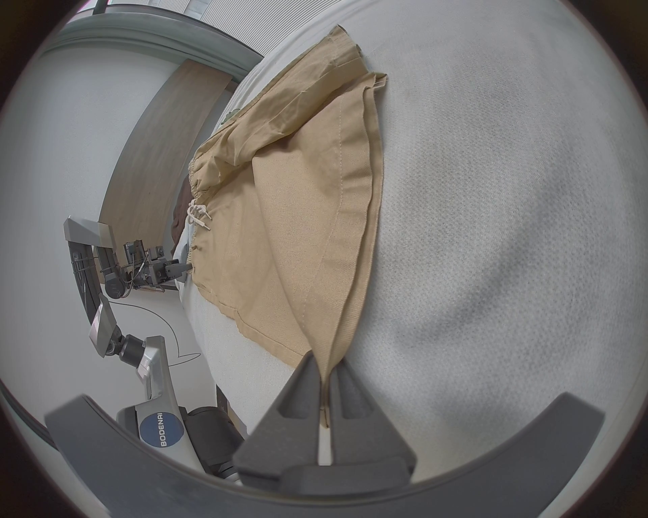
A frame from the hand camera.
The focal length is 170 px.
How far into the scene is the spot at pixel (x=402, y=364), counting from the camera?
about 65mm

Give an estimate of the distance between the spot at pixel (x=264, y=120) and the spot at pixel (x=233, y=405).
about 339mm

Answer this for the image: the spot at pixel (x=211, y=362) closer to the camera than the spot at pixel (x=264, y=120)?
no

If you measured straight from the spot at pixel (x=211, y=362) to the spot at pixel (x=402, y=364) with a ruler, what would you get?
about 311mm

